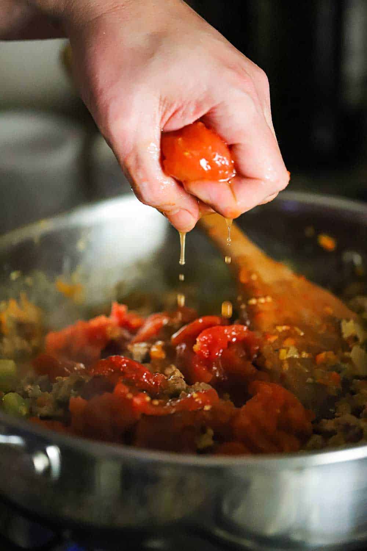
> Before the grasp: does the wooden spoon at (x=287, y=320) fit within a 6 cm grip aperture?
no
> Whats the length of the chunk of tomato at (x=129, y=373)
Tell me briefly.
Looks like 5.1 cm.
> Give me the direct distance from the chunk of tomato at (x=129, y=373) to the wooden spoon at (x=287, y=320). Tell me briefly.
~16.9 cm
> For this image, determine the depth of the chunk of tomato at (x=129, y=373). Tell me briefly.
I'd say 63.9 cm.
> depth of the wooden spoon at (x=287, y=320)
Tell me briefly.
Roughly 75.2 cm from the viewpoint.
